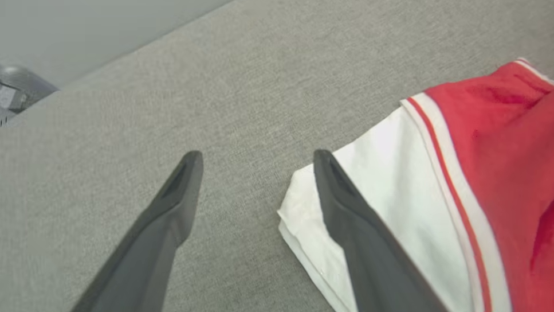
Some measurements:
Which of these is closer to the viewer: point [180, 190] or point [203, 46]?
point [180, 190]
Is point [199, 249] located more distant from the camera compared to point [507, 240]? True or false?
true
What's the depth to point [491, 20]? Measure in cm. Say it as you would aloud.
twenty-two centimetres
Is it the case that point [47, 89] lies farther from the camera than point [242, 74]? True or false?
true
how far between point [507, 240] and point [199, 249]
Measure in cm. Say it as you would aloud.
eighteen centimetres
